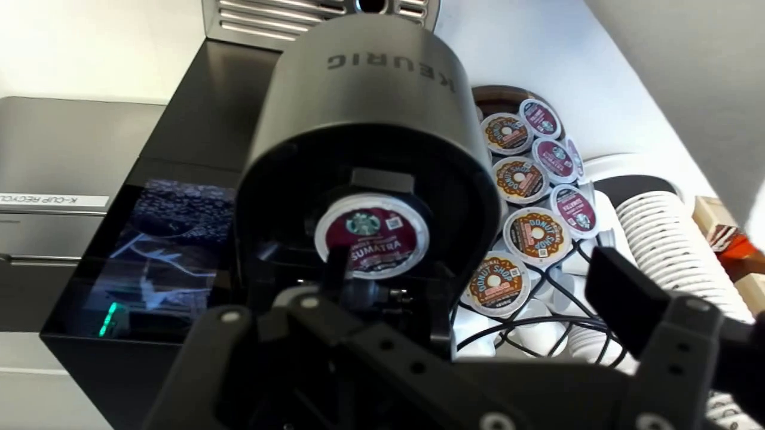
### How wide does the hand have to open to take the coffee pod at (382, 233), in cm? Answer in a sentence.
The physical width of the coffee pod at (382, 233) comes out to 5.0 cm.

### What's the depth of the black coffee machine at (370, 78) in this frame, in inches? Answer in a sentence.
The distance from the camera to the black coffee machine at (370, 78) is 6.9 in.

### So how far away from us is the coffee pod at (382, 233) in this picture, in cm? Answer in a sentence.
The camera is separated from the coffee pod at (382, 233) by 19.0 cm.

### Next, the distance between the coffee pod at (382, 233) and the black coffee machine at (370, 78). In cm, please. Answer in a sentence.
The actual distance between the coffee pod at (382, 233) and the black coffee machine at (370, 78) is close to 6.4 cm.

